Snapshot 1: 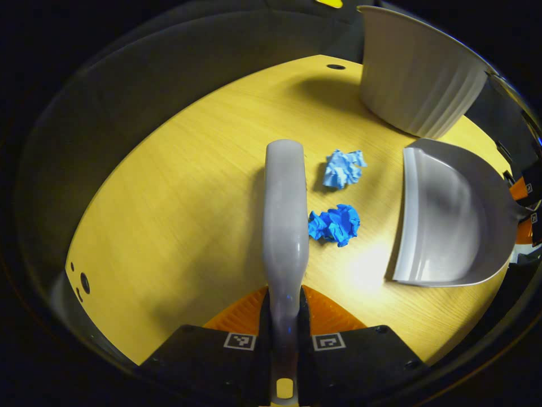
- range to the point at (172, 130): 26.3 cm
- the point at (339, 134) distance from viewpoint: 21.8 cm
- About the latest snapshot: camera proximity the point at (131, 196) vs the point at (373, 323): the point at (373, 323)
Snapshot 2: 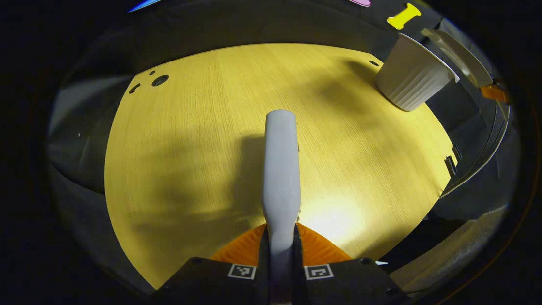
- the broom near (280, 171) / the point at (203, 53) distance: 54.6 cm
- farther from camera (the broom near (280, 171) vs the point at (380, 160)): the point at (380, 160)
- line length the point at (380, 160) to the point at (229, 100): 35.3 cm
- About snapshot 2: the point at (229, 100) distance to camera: 30.9 cm
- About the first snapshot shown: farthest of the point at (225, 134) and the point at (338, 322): the point at (225, 134)
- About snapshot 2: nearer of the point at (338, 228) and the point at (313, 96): the point at (338, 228)
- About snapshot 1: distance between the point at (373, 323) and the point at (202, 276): 19.0 cm
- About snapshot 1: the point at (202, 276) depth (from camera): 16.7 cm
